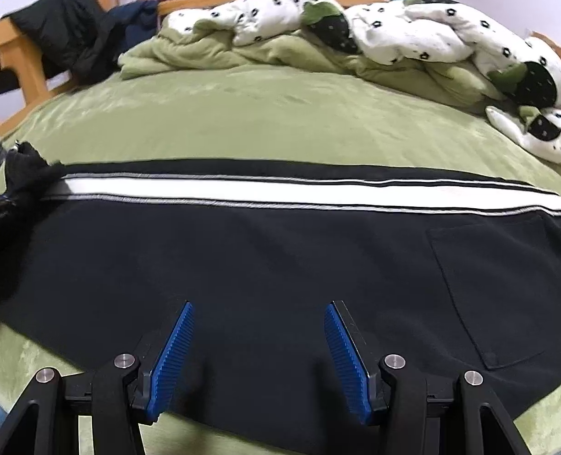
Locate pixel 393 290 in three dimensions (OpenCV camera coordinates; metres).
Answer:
(0.088, 0.048, 0.203)

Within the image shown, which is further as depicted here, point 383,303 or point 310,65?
point 310,65

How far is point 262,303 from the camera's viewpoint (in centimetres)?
19.6

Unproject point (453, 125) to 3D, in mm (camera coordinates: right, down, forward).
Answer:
(366, -215, 489)

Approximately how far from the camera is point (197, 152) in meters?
0.364

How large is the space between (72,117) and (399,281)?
0.790 metres

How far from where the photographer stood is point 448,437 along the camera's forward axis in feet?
0.173

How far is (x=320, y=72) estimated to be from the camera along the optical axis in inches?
27.24

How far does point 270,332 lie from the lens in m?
0.179

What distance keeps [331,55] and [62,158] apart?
2.261 ft

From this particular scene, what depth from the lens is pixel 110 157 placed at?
1.197 feet

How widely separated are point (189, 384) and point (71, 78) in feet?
3.899

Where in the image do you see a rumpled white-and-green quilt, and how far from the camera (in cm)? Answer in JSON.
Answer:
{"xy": [414, 32], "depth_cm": 49.1}

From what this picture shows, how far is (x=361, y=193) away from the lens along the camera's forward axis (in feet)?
0.919

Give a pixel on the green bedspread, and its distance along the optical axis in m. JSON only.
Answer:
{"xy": [277, 119], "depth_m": 0.442}

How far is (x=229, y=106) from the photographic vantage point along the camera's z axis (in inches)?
19.18

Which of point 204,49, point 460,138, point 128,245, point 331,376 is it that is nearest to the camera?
point 331,376

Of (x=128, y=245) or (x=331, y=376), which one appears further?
(x=128, y=245)

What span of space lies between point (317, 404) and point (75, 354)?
0.176 metres
